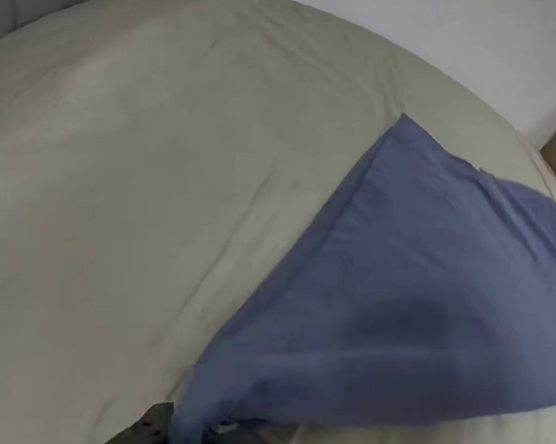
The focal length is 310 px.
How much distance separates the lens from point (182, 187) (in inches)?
7.23

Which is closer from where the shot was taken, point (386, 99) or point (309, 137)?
point (309, 137)

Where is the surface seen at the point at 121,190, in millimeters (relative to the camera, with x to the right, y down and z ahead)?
(-90, -21, 167)

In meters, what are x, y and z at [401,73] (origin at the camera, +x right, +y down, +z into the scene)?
(0.265, -0.302, 0.586)

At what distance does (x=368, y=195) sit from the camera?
0.243 metres

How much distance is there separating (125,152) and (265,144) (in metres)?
0.103

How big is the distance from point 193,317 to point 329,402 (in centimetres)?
7.6

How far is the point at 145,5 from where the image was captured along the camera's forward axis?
0.462 m

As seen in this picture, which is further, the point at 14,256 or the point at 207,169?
the point at 207,169

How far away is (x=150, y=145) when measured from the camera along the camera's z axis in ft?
0.660

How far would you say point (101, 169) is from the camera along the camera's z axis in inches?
6.82

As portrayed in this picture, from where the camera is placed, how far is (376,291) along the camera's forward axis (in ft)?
0.601

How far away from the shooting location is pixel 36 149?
0.168 meters

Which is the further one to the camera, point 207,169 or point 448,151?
point 448,151

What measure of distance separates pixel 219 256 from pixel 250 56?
304 mm

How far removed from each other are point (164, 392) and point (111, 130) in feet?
0.600

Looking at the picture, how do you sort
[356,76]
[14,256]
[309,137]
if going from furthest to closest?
[356,76] → [309,137] → [14,256]

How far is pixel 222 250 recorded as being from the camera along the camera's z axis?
164 millimetres

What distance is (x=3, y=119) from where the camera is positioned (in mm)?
179

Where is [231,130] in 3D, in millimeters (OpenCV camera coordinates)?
(-33, -71, 239)

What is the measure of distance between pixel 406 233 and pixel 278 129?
0.130m

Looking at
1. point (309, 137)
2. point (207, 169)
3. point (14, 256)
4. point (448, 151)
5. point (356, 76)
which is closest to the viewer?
point (14, 256)
